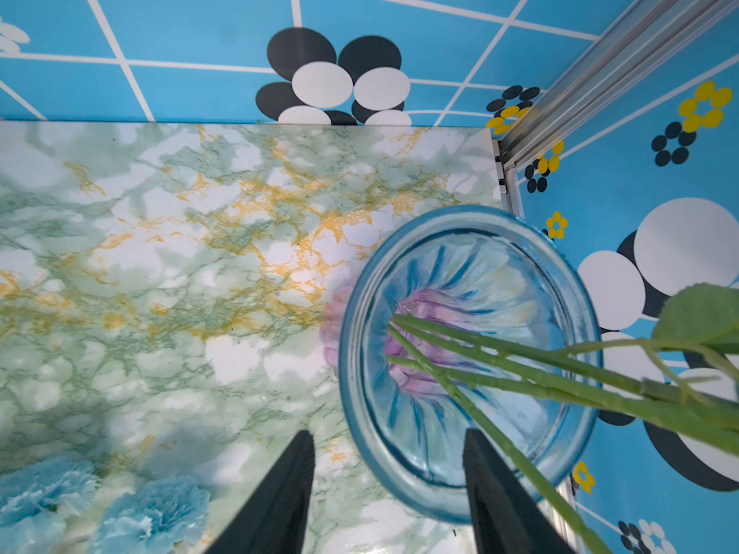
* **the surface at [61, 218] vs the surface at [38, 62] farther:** surface at [61, 218]
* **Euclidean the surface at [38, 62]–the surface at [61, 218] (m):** 0.11
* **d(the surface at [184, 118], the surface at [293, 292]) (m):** 0.20
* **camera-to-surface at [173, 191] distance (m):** 0.30
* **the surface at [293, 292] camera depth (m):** 0.31
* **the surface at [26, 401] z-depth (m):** 0.26
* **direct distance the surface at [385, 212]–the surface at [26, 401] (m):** 0.35
